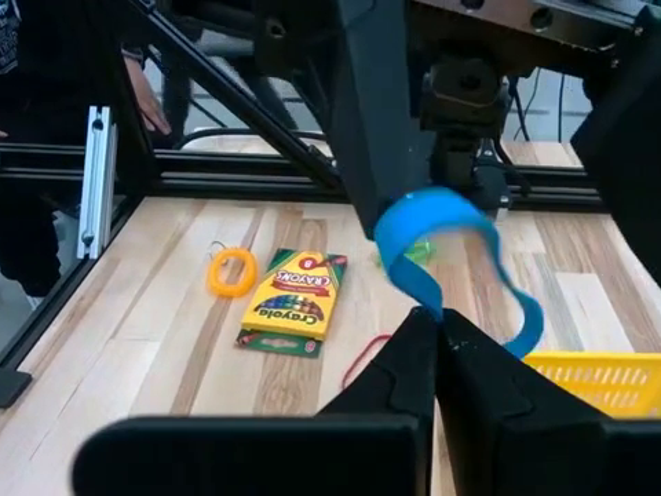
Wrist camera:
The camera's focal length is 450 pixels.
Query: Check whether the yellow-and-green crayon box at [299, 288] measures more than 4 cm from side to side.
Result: yes
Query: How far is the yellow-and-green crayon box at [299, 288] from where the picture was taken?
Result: 40.2 cm
